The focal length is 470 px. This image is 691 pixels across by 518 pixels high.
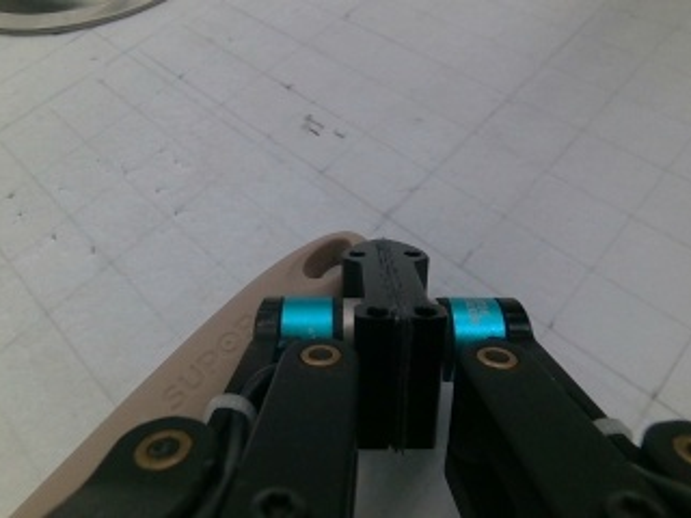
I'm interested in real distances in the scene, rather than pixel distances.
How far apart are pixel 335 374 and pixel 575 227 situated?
0.086 metres

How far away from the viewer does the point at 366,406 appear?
74 mm

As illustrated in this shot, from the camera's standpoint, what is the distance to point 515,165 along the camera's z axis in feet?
0.432

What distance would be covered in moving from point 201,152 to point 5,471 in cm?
9.6

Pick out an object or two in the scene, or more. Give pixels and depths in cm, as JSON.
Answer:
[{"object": "handle", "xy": [199, 372], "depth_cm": 8.8}]

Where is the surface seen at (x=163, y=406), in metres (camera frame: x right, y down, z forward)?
(-0.034, 0.028, 0.087)

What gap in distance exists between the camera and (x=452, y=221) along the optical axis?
0.406 feet

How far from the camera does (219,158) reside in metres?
0.142

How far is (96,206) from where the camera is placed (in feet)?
0.448

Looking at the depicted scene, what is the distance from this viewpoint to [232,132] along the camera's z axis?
14.7cm

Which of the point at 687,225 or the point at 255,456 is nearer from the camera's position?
the point at 255,456

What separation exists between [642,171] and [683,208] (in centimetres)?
1.4

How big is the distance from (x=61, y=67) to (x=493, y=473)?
19.7 cm

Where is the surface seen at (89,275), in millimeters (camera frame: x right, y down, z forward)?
(-69, 4, 124)

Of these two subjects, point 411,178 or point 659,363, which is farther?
point 411,178

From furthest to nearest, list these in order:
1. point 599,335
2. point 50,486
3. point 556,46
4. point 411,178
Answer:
1. point 556,46
2. point 411,178
3. point 599,335
4. point 50,486

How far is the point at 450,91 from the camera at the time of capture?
5.87 inches

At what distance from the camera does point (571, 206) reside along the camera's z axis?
0.123 metres
